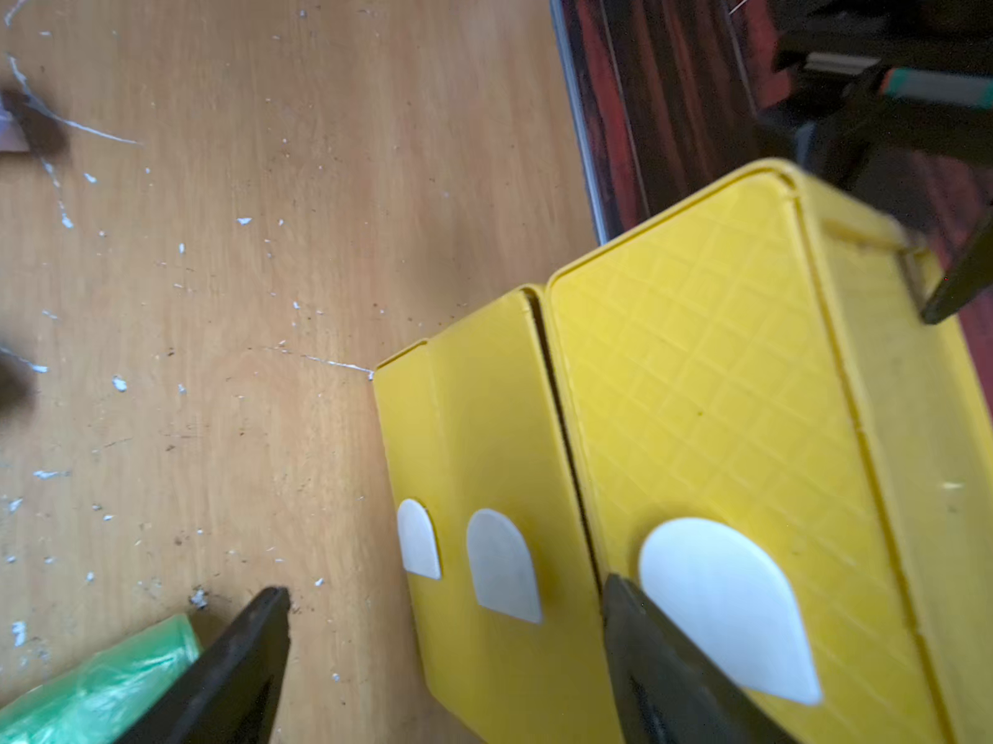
The TCP must translate sideways to align with the green plastic roll at (x=84, y=708), by 127 mm left.
Projected onto the approach axis, the distance from the fingertips to the green plastic roll at (x=84, y=708) comes to 19 mm.
For the arm to point straight at the green plastic roll at (x=84, y=708), its up/down shift in the gripper's own frame is 80 mm down.
